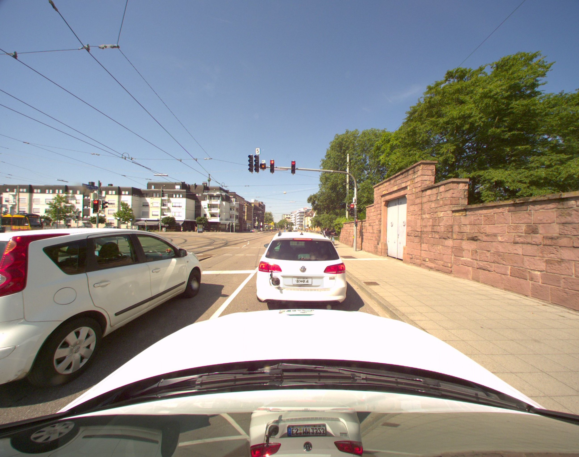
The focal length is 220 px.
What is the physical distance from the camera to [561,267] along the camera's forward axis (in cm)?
377

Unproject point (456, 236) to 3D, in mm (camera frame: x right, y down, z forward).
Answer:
(4701, 272, 6260)

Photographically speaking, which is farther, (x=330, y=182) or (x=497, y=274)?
(x=330, y=182)

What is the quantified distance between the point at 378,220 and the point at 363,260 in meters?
3.12

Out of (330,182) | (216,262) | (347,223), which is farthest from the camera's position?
(330,182)

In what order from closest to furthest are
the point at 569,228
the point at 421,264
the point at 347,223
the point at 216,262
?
the point at 569,228
the point at 421,264
the point at 216,262
the point at 347,223

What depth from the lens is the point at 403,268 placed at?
24.9 ft

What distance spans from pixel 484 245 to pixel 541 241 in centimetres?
125

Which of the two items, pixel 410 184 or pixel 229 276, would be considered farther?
pixel 410 184

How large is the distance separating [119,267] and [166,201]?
72.4 m

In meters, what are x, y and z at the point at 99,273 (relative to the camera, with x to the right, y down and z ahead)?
(-2.30, 0.54, 2.57)

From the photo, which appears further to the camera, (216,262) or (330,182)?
(330,182)

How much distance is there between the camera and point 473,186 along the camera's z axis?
1258cm

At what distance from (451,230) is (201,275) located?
7095mm

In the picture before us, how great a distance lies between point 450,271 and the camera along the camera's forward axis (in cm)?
643

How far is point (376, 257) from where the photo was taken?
10826 millimetres

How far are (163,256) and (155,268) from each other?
1.22 ft

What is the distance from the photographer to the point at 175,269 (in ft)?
13.4

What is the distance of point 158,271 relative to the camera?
3553 millimetres

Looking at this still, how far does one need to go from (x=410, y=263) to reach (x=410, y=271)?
1633mm

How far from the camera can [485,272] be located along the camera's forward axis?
530cm

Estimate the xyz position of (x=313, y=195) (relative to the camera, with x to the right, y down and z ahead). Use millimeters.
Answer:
(2459, -3730, 26124)

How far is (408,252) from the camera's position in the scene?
8.70 meters
